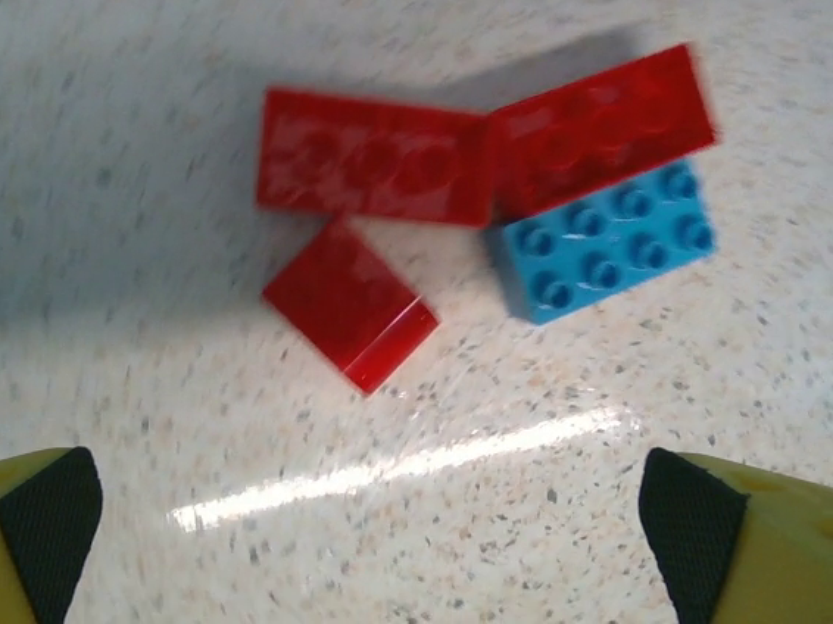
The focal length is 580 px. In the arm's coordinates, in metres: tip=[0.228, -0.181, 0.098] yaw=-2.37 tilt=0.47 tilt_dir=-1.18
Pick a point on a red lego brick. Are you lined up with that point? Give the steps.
Red lego brick: at (337, 292)
Where the gripper would land: (320, 369)
Gap right in the image: about 0.002 m
Gap up in the image: about 0.025 m
Image right, in the arm's axes = (cos(yaw), sin(yaw)) = (cos(-2.37), sin(-2.37)) = (-0.717, -0.697)
Image up, in the arm's axes = (-sin(yaw), cos(yaw)) = (0.697, -0.717)
Move = gap right * image right + gap up * image up = 0.002 * (-0.717, -0.697) + 0.025 * (0.697, -0.717) = (0.016, -0.019) m
Goal = tip + move = (0.228, -0.181) + (0.016, -0.019) = (0.244, -0.200) m
Length of the move = sqrt(0.016^2 + (-0.019)^2) = 0.025 m
Lined up (within 0.02 m)? 0.025 >= 0.02, so no
